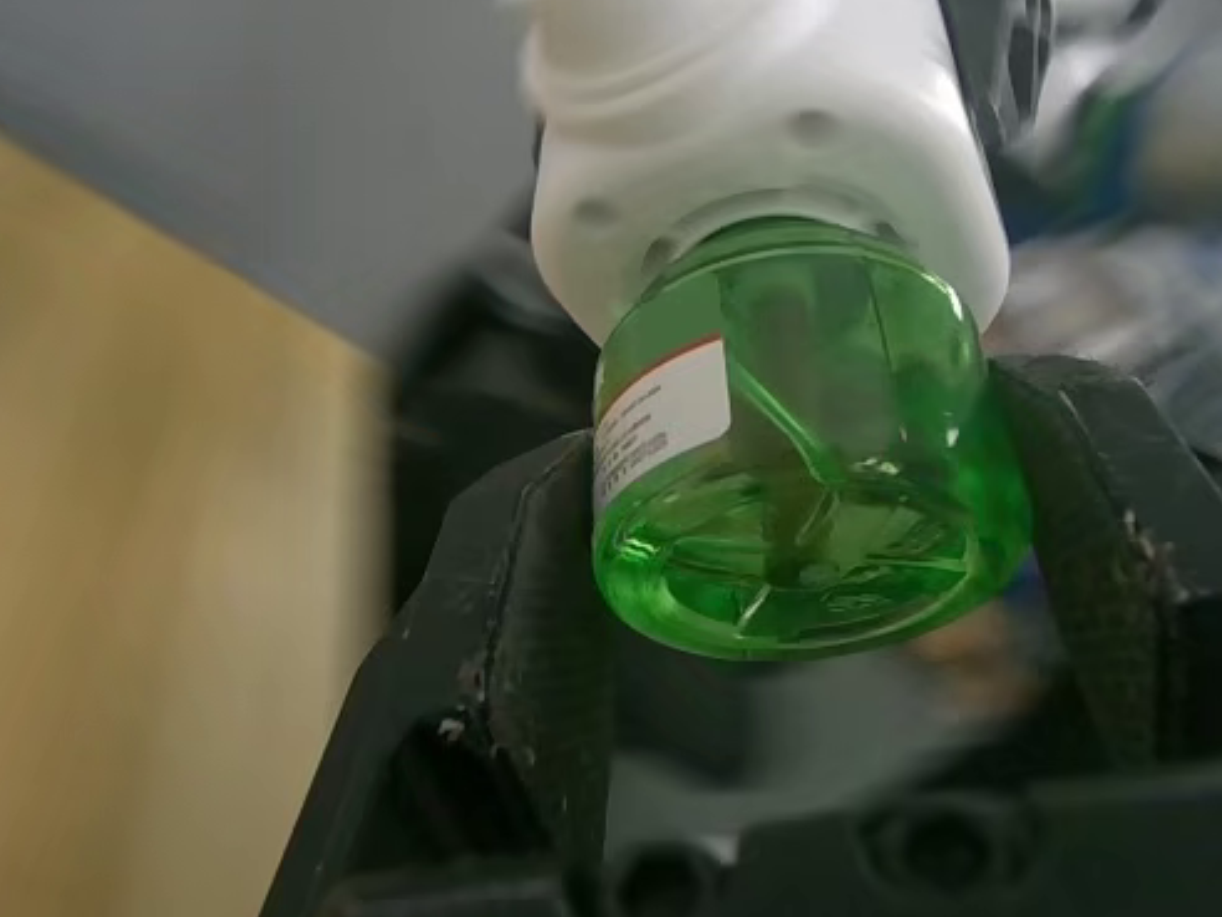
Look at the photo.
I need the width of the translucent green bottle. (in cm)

4.0cm.

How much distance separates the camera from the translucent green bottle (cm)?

8.6cm.

